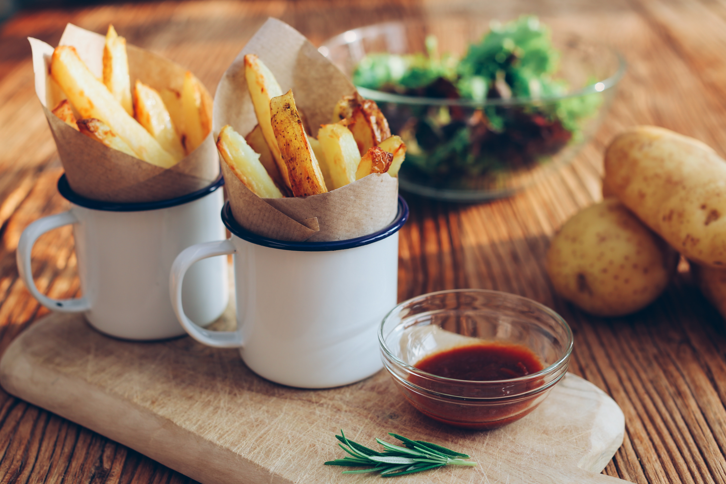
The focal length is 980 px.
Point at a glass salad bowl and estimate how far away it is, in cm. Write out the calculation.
Position in the image: (480, 99)
Edge pixels: (319, 49), (606, 110)
Apparent size = sqrt((606 - 319)^2 + (110 - 49)^2) = 293 px
True size: about 21.0 cm
Depth = focal length * true size / apparent size = 980 * 21.0 / 293 = 70.2 cm
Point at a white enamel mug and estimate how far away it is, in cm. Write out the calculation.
Position in the image: (302, 303)
Edge pixels: (171, 299), (393, 303)
Apparent size = sqrt((393 - 171)^2 + (303 - 299)^2) = 222 px
True size: about 10.4 cm
Depth = focal length * true size / apparent size = 980 * 10.4 / 222 = 45.9 cm
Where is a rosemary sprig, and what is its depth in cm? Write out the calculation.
Position in the image: (396, 456)
Edge pixels: (325, 462), (475, 462)
Apparent size = 475 - 325 = 150 px
True size: about 6.4 cm
Depth = focal length * true size / apparent size = 980 * 6.4 / 150 = 41.8 cm
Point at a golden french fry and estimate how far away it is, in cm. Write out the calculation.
Position in the image: (262, 104)
Edge pixels: (252, 54), (288, 186)
Apparent size = sqrt((288 - 252)^2 + (186 - 54)^2) = 137 px
True size: about 6.3 cm
Depth = focal length * true size / apparent size = 980 * 6.3 / 137 = 45.1 cm
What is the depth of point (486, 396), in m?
0.422
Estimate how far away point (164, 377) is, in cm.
47.8
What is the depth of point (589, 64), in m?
0.771
